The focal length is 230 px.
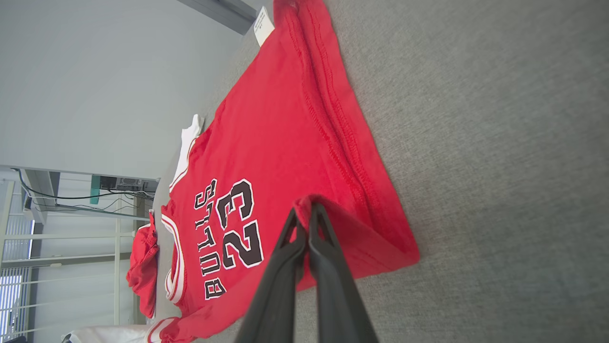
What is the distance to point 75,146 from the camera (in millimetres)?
846

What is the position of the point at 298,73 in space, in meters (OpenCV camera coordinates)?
(-0.005, -0.098, 0.194)

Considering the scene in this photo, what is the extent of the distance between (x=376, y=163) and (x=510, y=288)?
8.2cm

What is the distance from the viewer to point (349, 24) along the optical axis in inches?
6.50

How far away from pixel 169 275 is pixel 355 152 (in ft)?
1.350

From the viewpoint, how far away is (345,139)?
5.98 inches

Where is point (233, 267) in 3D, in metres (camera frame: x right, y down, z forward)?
(-0.073, 0.079, 0.244)

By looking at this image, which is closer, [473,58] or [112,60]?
[473,58]

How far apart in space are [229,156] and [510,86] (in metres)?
0.243

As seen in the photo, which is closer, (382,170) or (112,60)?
(382,170)

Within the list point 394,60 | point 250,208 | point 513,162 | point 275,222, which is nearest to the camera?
point 513,162

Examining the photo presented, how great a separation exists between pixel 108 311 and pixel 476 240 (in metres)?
3.015

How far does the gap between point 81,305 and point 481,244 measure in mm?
3006

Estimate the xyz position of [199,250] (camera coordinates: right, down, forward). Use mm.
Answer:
(-139, 79, 311)

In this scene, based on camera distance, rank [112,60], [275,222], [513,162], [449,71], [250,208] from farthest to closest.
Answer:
[112,60] → [250,208] → [275,222] → [449,71] → [513,162]

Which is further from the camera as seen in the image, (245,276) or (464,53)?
(245,276)

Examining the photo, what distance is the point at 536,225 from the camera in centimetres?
8.8

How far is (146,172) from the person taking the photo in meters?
1.122

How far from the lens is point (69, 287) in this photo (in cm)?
198.6

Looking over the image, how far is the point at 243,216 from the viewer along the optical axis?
23.5 centimetres

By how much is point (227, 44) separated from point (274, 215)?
0.589 meters

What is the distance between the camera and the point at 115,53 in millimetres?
560

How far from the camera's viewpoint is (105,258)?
2198mm
